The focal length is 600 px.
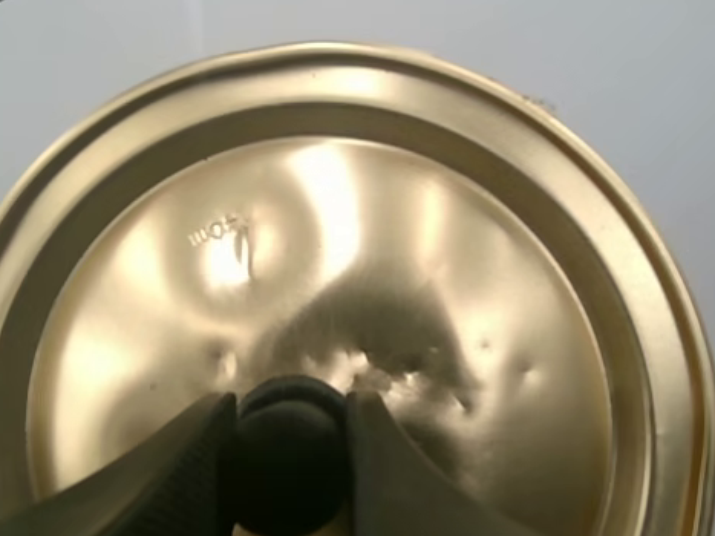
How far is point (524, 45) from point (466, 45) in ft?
0.131

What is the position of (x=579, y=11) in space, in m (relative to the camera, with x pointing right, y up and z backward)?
(0.152, 0.176, -0.406)

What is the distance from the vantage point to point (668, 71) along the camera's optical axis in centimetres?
38.6

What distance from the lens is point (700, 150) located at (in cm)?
39.4

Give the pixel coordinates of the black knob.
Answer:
(288, 466)

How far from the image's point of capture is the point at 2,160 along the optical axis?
0.430 metres

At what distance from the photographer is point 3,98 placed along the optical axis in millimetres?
435

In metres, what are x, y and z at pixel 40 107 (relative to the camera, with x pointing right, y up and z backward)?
(-0.233, 0.118, -0.434)

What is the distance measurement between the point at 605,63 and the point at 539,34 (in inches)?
2.00

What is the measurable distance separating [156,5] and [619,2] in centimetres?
32.9

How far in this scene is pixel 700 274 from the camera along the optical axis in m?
0.411

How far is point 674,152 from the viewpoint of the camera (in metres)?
0.392

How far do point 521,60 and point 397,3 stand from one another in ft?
0.323

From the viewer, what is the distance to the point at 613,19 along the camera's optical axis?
1.314 feet

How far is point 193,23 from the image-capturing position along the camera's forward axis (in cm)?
44.0
